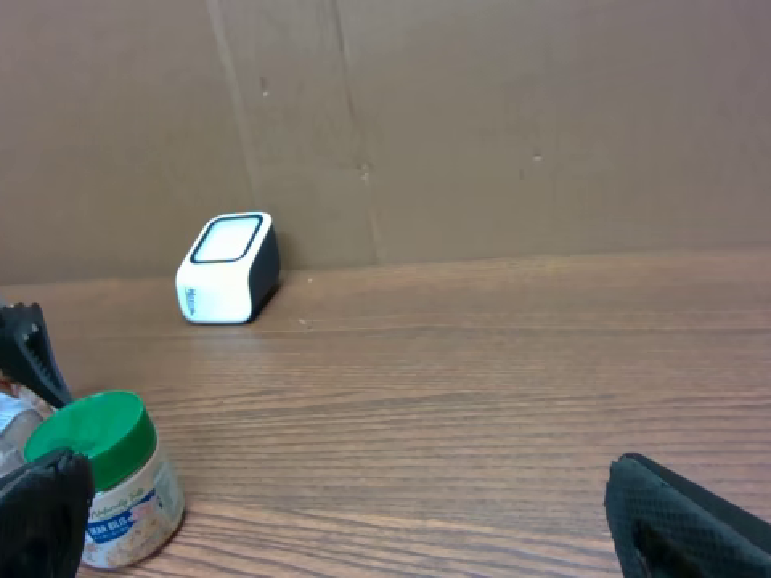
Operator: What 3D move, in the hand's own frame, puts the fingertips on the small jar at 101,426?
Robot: left by 14.8 centimetres; down by 12.3 centimetres; forward by 16.2 centimetres
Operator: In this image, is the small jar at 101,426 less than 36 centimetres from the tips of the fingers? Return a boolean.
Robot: true
